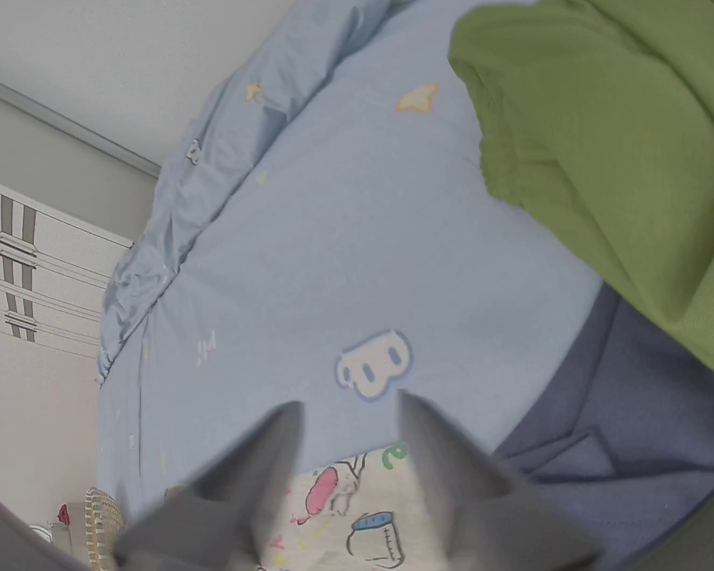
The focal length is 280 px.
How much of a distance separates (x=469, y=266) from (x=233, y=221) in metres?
0.32

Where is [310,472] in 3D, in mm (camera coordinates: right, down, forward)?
(-29, 124, 166)

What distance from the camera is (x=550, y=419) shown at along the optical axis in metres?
0.10

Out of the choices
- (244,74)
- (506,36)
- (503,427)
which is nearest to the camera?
(506,36)

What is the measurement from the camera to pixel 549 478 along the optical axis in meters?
0.09

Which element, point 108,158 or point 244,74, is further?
point 108,158

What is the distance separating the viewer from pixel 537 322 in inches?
4.51

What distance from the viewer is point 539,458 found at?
9.2 centimetres

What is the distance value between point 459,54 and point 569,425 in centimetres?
16.3

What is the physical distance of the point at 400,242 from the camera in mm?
173

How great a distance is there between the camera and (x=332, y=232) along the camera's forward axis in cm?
21.5

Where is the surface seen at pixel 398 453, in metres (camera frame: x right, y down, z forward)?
(0.022, 0.089, 0.137)

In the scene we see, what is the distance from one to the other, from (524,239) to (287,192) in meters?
0.23

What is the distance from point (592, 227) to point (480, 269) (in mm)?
59

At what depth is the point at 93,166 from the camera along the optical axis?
959mm

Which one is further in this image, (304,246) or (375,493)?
(304,246)

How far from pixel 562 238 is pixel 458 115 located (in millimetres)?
116

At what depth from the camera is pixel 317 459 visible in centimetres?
16.6

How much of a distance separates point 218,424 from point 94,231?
1250 millimetres

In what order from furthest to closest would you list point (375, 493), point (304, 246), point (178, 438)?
point (178, 438)
point (304, 246)
point (375, 493)

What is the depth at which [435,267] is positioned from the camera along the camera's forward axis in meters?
0.15

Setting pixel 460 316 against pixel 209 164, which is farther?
pixel 209 164

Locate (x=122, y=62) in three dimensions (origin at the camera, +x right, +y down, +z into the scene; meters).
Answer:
(-1.039, -0.968, 0.761)
